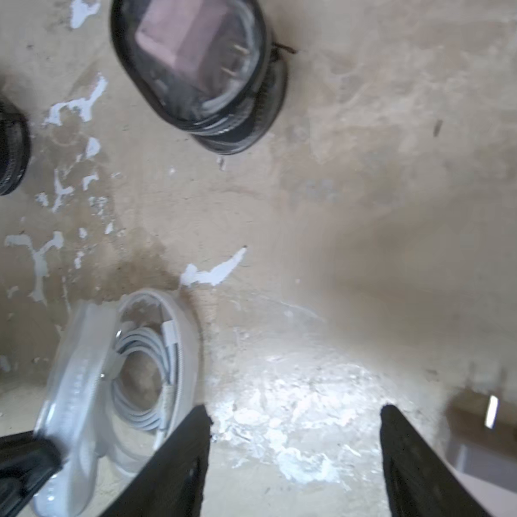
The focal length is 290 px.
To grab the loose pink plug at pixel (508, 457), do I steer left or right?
right
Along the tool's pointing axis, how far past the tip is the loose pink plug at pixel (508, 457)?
about 0.007 m
